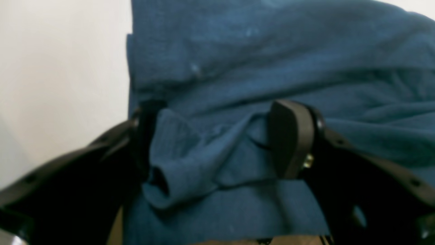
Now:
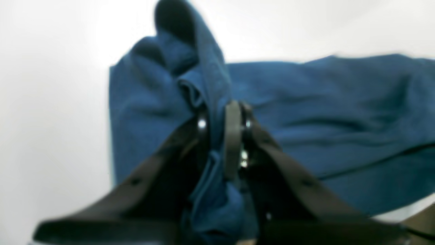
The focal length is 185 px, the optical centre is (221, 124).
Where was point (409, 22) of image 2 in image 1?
out of view
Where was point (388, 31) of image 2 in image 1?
out of view
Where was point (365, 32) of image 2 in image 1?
out of view
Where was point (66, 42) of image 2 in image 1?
out of view
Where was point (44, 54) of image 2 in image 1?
out of view
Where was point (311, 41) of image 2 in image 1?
out of view
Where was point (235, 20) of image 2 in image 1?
out of view
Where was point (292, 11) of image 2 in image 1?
out of view
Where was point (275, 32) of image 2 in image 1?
out of view
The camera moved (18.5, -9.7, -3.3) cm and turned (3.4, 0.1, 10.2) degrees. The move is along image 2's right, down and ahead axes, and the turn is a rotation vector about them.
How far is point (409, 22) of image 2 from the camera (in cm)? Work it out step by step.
In image 1: out of view, so can't triangulate
Depth by eye ≈ 22.2 cm
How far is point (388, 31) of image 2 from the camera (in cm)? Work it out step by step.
In image 1: out of view, so can't triangulate
Depth by eye ≈ 21.7 cm
